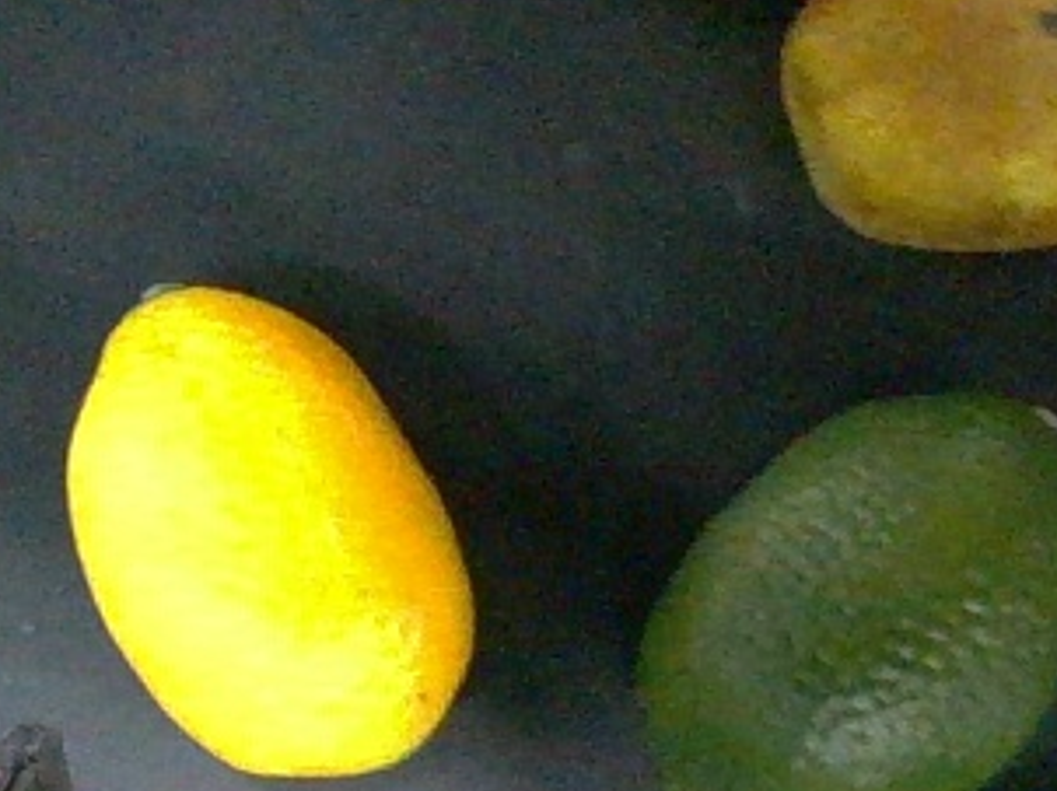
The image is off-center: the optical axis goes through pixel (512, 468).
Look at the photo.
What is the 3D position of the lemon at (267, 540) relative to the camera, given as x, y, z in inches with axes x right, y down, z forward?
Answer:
[-1.3, 0.4, 7.6]
